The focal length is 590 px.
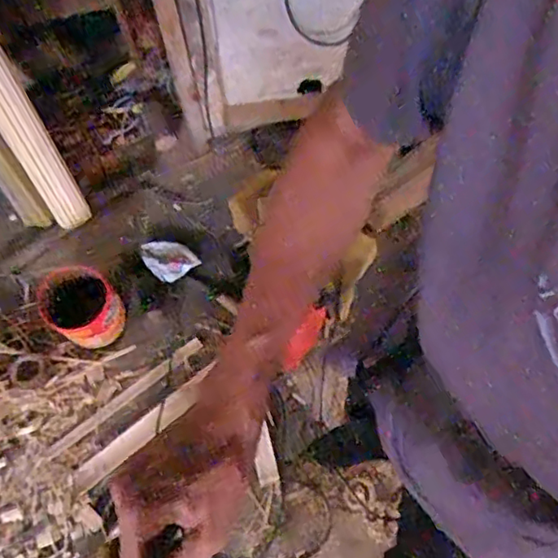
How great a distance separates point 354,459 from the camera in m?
0.398

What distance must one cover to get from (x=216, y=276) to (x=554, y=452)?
3.539ft

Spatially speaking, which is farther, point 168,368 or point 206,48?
point 168,368

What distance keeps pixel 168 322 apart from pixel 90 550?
48.4 cm

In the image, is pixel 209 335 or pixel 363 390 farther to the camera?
pixel 209 335

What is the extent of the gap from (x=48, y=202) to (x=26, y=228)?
0.119m

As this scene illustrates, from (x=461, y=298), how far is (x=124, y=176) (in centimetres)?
118.6

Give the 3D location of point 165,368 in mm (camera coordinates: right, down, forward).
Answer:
(-250, 198, 1291)

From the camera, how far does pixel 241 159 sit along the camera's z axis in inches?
56.15

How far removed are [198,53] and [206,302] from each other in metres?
0.532

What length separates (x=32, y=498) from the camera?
119.2 cm

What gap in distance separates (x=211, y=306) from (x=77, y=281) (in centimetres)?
31.2

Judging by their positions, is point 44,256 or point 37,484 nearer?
point 37,484

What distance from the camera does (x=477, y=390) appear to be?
349 millimetres

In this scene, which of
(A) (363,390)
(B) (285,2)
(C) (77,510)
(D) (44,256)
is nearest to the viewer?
(A) (363,390)

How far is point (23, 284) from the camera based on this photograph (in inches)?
52.53

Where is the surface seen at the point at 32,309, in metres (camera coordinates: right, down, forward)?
(-0.553, 0.068, 1.313)

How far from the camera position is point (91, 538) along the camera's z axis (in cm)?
117.6

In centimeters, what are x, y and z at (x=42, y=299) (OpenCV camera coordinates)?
(-52.9, 4.6, 131.2)

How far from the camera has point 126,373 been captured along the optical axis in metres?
1.282

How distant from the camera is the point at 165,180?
4.636 ft

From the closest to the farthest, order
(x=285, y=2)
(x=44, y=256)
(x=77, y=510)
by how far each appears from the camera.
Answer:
(x=285, y=2) → (x=77, y=510) → (x=44, y=256)

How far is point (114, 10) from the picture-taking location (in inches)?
48.23
